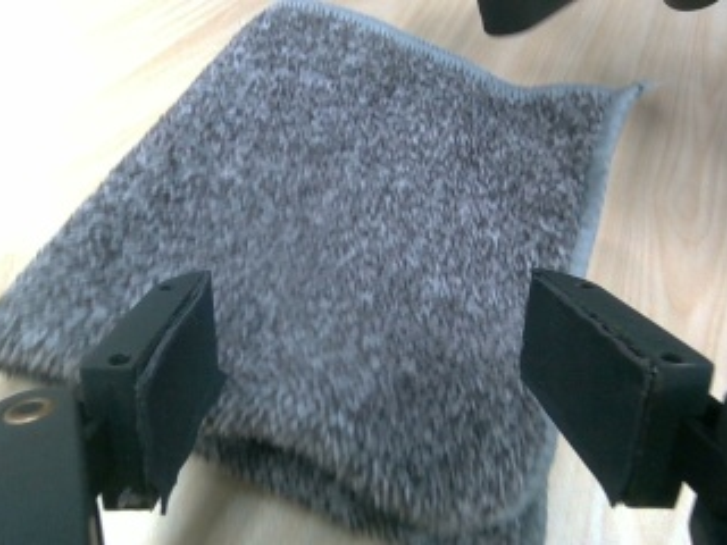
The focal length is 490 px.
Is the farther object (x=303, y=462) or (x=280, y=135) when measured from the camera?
(x=280, y=135)

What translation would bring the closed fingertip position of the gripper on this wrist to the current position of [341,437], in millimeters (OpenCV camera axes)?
(-6, 33, 5)

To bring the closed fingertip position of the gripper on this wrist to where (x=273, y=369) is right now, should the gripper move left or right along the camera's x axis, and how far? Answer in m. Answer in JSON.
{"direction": "left", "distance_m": 0.022}

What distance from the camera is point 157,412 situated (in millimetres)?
67

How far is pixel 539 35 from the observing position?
0.272m

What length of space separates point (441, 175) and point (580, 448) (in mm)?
108

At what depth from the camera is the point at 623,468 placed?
7.4 cm

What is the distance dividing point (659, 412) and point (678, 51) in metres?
0.305

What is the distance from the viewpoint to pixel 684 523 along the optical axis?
12.0 centimetres

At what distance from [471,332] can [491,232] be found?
0.044 meters

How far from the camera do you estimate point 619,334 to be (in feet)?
0.252

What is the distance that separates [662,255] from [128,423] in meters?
0.197

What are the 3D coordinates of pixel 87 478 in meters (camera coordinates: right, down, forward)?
(-0.030, 0.022, 0.051)

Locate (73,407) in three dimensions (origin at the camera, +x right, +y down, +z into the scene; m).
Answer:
(-0.038, 0.018, 0.061)

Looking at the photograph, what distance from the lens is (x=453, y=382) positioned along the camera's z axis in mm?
132

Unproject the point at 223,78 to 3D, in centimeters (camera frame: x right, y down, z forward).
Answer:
(-5.0, -7.0, 17.2)

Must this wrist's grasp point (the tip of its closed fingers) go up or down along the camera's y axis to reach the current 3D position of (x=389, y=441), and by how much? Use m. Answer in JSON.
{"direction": "down", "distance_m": 0.035}

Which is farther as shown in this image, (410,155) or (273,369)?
(410,155)

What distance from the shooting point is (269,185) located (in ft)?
0.496

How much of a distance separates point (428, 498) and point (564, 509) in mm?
41

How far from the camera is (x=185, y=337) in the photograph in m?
0.078

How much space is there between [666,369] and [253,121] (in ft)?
0.459

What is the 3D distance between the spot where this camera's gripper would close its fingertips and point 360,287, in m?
0.029

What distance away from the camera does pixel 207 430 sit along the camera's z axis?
103 millimetres

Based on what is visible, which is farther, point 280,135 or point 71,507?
point 280,135

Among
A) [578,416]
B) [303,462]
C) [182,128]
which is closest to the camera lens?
[578,416]

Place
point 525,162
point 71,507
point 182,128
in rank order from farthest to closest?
point 525,162 > point 182,128 > point 71,507
